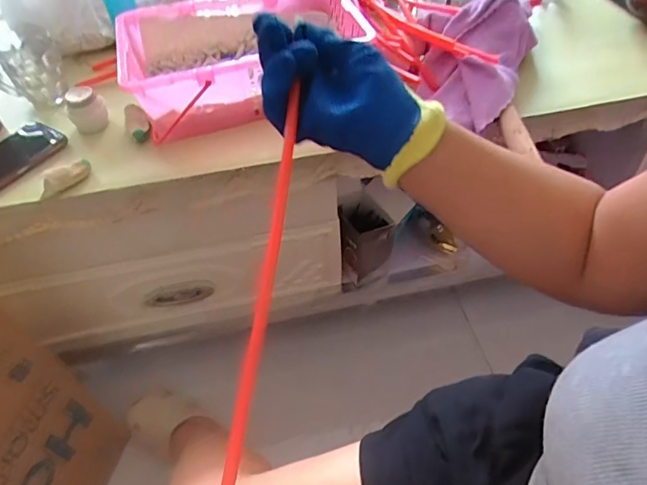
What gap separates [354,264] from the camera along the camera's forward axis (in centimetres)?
89.1

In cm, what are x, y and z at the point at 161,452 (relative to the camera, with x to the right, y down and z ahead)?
(-29.0, 37.5, 88.1)

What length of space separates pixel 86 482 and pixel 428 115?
0.79 meters

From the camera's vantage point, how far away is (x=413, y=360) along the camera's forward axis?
3.657ft

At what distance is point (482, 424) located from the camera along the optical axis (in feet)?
1.38

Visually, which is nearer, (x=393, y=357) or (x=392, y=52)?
(x=392, y=52)

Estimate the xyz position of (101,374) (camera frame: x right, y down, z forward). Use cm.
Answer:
(-44.9, 26.6, 99.8)

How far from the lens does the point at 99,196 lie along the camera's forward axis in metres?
0.63

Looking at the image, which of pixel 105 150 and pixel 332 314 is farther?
pixel 332 314

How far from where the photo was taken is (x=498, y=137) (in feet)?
2.25

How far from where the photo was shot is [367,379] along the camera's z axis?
1143 millimetres

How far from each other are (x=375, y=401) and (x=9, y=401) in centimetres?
80.0

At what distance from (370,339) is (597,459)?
2.584ft

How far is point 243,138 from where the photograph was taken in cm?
65.3

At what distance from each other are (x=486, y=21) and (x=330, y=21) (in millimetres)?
225

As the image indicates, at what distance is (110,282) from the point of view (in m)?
0.78

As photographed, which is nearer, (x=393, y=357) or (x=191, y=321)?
(x=191, y=321)

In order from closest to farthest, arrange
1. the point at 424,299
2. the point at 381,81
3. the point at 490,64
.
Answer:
1. the point at 381,81
2. the point at 490,64
3. the point at 424,299

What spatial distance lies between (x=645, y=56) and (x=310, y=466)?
0.79m

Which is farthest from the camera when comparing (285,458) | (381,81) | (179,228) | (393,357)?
(285,458)

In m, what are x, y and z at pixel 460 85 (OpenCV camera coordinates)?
(0.182, -0.210, 0.658)

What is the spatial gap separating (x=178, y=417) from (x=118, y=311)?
0.23m

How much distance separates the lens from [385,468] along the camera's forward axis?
0.42 meters
